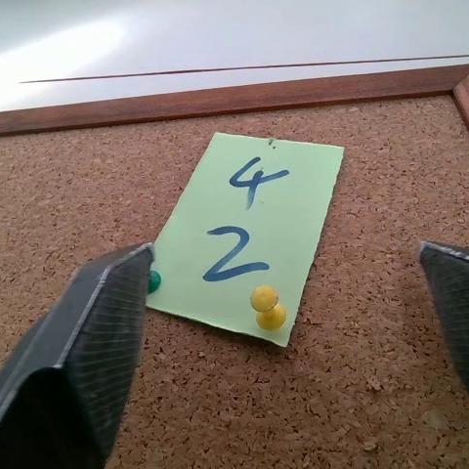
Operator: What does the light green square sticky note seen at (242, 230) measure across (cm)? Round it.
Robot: 5 centimetres
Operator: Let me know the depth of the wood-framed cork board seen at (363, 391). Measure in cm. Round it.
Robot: That's 9 centimetres.
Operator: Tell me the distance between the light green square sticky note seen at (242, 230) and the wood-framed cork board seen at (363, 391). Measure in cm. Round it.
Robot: Somewhere around 6 centimetres.
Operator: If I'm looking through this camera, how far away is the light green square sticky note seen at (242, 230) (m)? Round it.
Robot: 0.13 metres from the camera.
